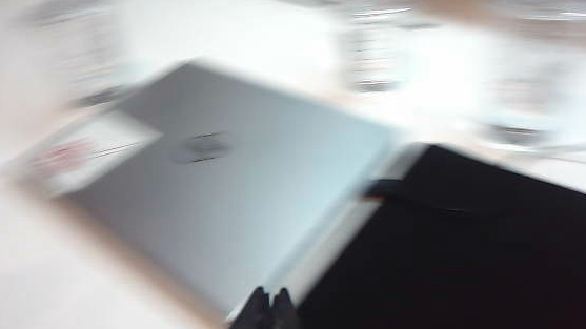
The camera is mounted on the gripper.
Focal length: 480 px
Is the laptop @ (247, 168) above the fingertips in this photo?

yes

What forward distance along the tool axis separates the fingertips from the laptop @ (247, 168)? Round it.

29 cm

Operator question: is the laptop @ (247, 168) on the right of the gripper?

no

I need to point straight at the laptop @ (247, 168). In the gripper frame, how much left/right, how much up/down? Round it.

6 cm to the left; 19 cm down

